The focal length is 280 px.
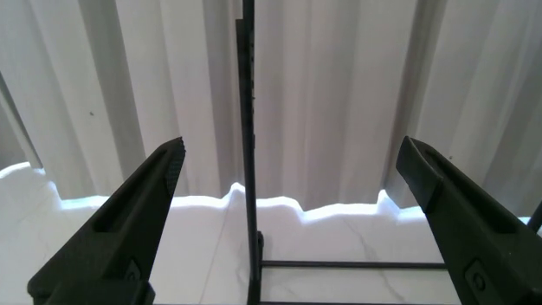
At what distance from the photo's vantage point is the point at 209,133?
1.03 m

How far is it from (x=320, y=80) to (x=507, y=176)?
31.71 inches

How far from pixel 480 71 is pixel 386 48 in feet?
0.99

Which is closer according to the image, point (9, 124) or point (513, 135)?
point (513, 135)

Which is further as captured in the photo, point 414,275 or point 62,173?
point 62,173

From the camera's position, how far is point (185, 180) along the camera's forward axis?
1123 mm

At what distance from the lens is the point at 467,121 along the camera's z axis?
37.43 inches

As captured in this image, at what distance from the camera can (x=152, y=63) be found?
91.6 cm

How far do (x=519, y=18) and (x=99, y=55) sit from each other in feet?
4.16

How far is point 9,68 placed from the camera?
95.3cm

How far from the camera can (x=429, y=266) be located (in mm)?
916

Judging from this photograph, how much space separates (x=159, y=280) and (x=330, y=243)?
573 millimetres

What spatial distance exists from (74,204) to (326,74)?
1086 mm

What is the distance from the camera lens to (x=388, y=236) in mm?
1029

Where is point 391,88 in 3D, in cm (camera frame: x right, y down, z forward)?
(39.9, -21.0, 92.8)

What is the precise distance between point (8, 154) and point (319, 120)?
4.640 feet

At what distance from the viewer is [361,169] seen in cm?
109.3

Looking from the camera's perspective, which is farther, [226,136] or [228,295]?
[226,136]

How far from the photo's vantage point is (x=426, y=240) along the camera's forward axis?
101.1 cm

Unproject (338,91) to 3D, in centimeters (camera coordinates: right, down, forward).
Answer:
(22.3, -20.2, 93.3)

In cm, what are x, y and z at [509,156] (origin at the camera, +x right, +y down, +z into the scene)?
(86.2, 1.4, 101.3)
